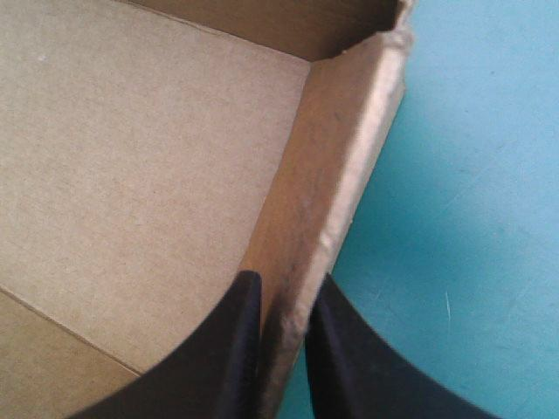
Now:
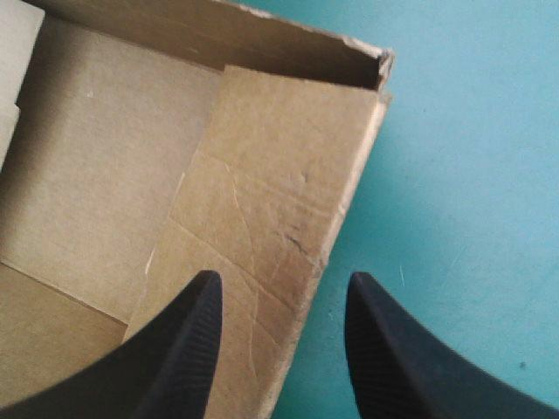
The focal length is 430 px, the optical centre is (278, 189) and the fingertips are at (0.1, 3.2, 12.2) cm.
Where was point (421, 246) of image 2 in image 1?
[477, 268]
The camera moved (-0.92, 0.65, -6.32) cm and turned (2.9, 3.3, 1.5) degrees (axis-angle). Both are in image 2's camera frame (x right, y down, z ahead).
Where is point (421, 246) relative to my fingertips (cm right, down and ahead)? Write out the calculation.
In image 1: (477, 268)
Lens distortion: small
With the camera's turn undone = (477, 268) rotated by (-2.9, -3.3, -1.5) degrees = (452, 284)
Shift in y = 284 − 246 = 38 px
Pixels from centre = 284 − 189 = 95 px
Depth = (focal length × move down − pixels from centre × move ahead) / shift = (430 × 0.65 − 95 × (-6.32)) / 38 = (279.5 − (-600.4)) / 38 = 879.9 / 38 = 23.2 cm
Right of the camera = (x − centre x) × depth / focal length = (421 − 278) × 23.2 / 430 = 7.7 cm
Down from the camera = (y − centre y) × depth / focal length = (246 − 189) × 23.2 / 430 = 3.1 cm
Offset = (right, down, depth) − fingertips = (7.7, 3.1, 23.2) − (0.1, 3.2, 12.2) = (7.6, -0.1, 11.0) cm
Between the fingers? no
